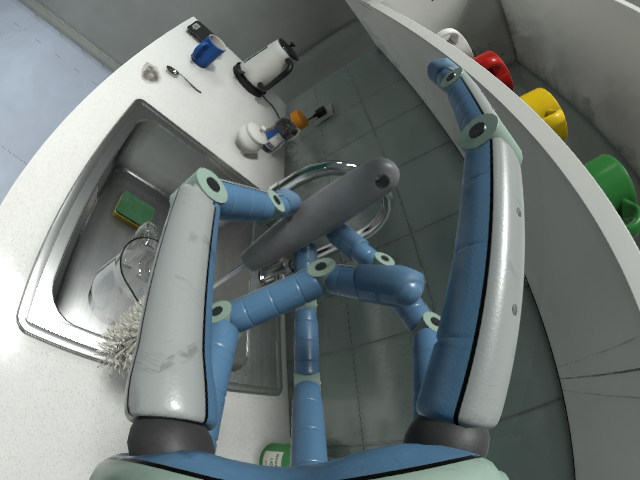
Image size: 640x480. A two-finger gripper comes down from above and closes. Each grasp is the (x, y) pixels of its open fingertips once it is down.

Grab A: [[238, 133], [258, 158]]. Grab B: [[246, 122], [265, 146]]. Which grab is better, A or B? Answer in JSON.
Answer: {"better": "B", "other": "slips"}

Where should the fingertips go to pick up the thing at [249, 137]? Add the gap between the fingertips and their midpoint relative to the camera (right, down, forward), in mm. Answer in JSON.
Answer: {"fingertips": [[245, 123], [265, 145]], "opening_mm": 88, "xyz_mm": [-183, -299, 761]}

